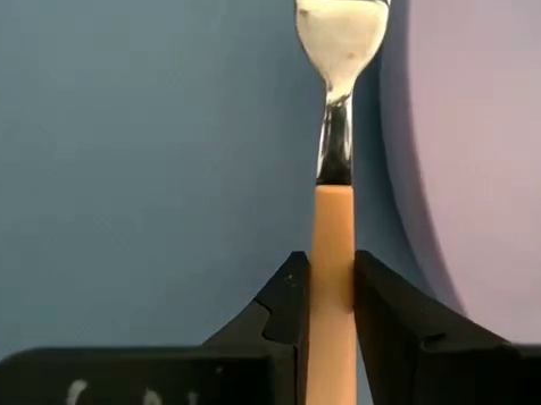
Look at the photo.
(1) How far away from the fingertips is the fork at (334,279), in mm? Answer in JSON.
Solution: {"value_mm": 15}
